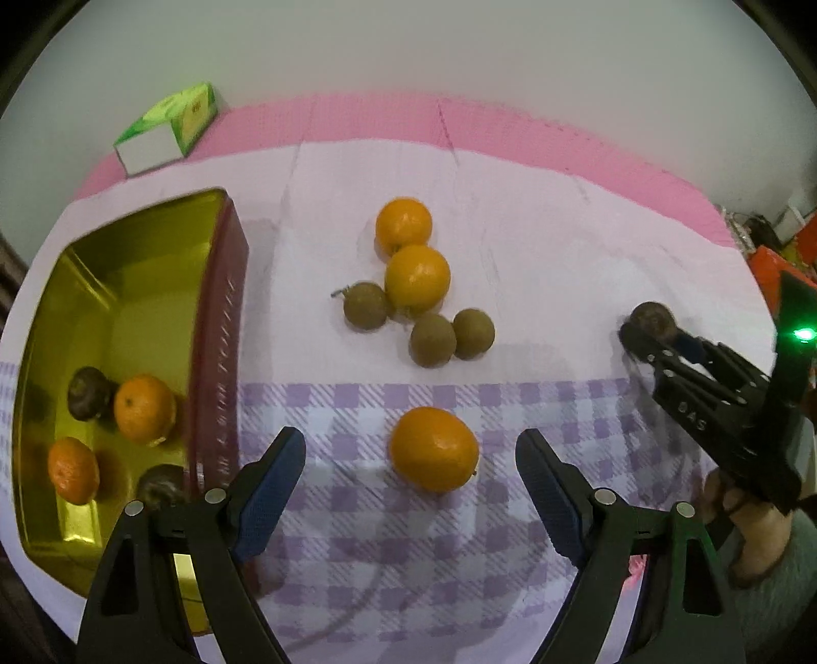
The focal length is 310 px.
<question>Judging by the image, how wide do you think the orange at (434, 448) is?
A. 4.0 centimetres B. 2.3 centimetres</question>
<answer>A. 4.0 centimetres</answer>
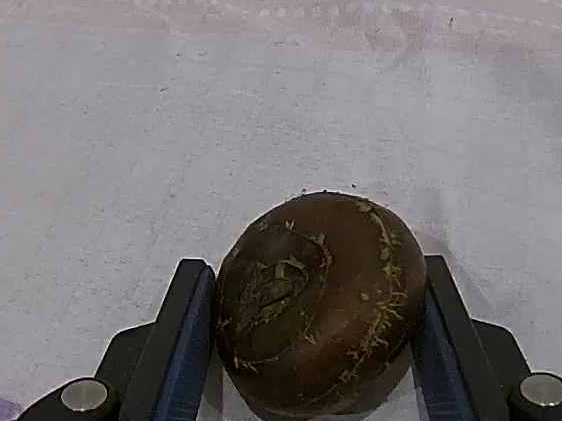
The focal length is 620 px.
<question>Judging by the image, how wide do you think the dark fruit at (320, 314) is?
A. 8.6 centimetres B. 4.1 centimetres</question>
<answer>B. 4.1 centimetres</answer>
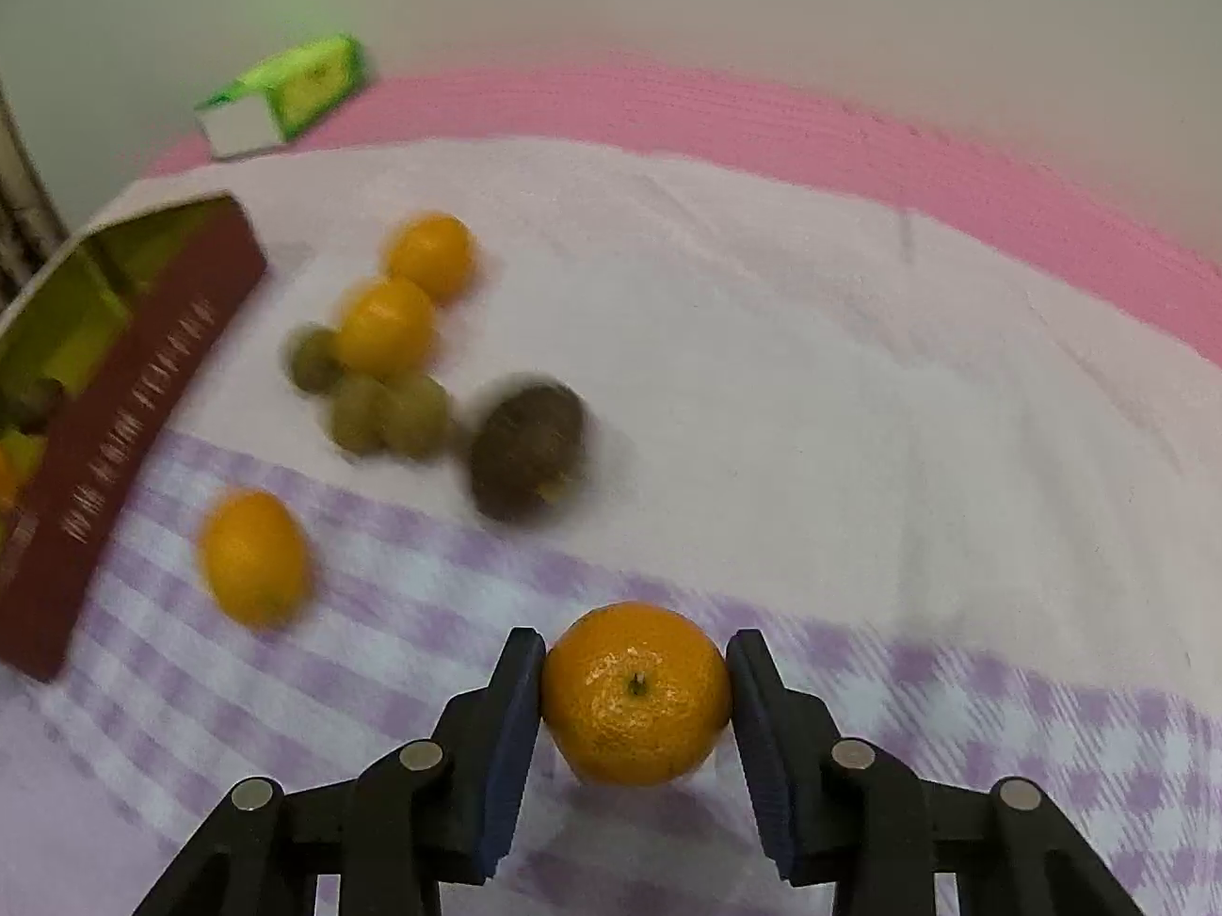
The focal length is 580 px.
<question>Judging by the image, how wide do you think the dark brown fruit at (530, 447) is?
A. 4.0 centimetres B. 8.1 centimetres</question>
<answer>A. 4.0 centimetres</answer>
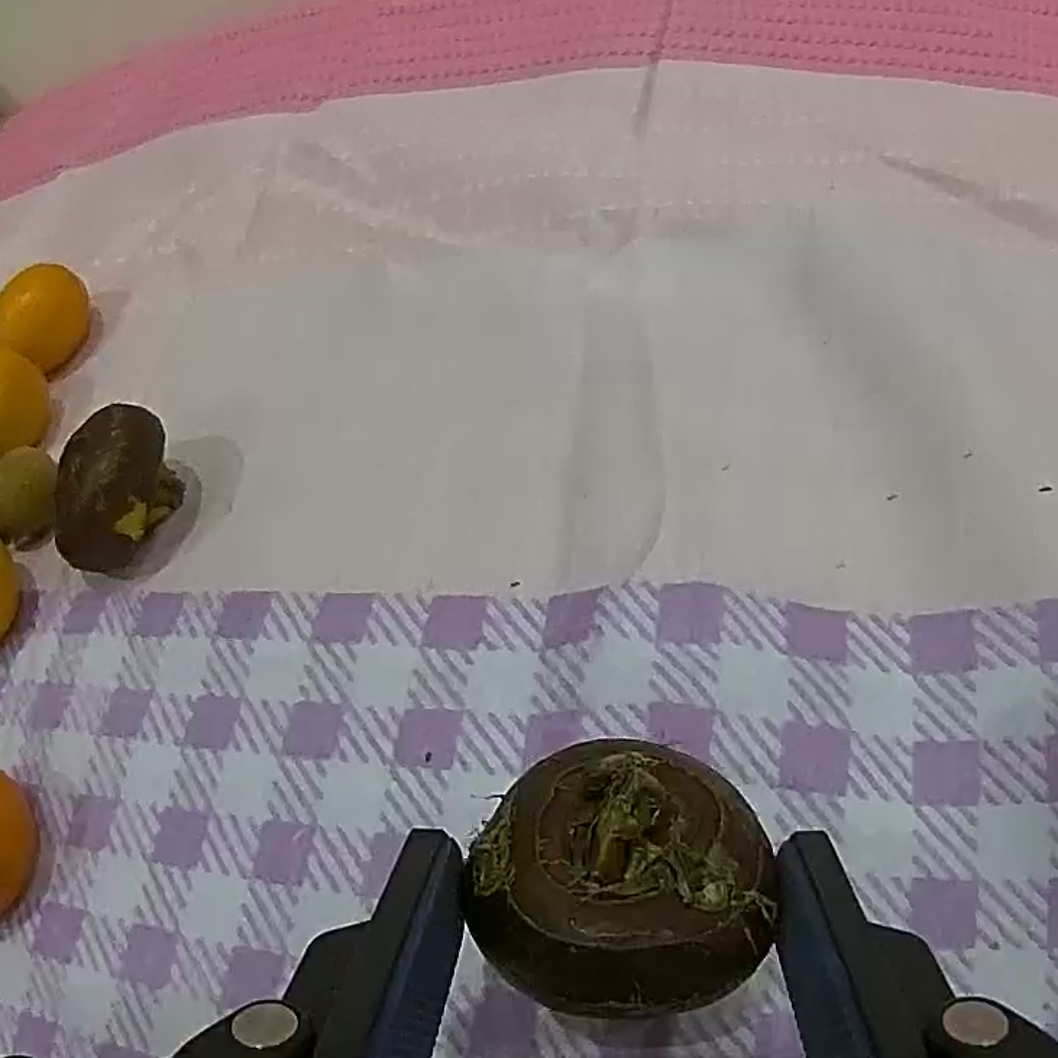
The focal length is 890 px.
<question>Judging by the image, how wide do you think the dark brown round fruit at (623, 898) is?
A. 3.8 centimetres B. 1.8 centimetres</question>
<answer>A. 3.8 centimetres</answer>
